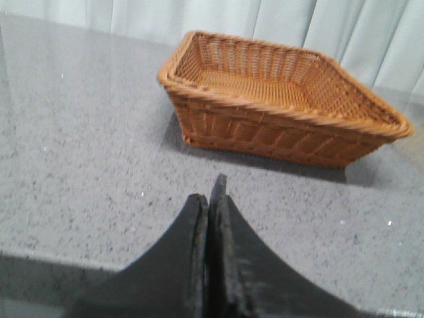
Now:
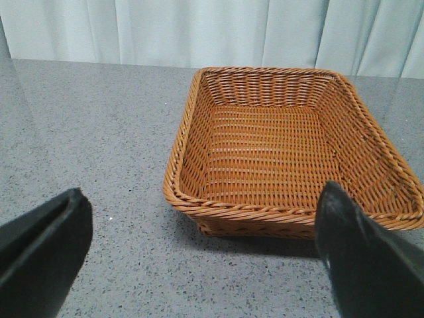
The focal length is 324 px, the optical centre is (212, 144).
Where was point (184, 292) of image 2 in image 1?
[166, 178]
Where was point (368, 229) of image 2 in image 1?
on the gripper
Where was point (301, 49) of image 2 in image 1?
[287, 44]
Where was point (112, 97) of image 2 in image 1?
[100, 51]
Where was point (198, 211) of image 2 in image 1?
[190, 92]
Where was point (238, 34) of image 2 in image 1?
[230, 20]
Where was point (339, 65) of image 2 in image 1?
hidden
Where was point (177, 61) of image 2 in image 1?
[168, 38]
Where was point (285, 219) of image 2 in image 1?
[277, 112]
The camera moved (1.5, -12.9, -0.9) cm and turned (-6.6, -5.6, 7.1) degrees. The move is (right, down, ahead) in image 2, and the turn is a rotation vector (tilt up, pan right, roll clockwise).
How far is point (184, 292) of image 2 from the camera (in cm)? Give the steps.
In image 1: (166, 178)
Lens distortion: small
Corrected for the turn = (166, 178) rotated by (6.6, 5.6, -7.1) degrees = (200, 144)
Shift in y = 144 - 292 = -148 px
Pixels from centre = 144 - 144 = 0 px
Depth = (focal length * move down - pixels from centre * move ahead) / shift = (324 * (-12.9) - 0 * (-0.9)) / (-148) = (-4179.6 - 0) / (-148) = -4179.6 / (-148) = 28.2 cm
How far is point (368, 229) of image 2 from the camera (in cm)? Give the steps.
In image 1: it moves with the camera, so can't triangulate
Estimated depth ≈ 7.8 cm
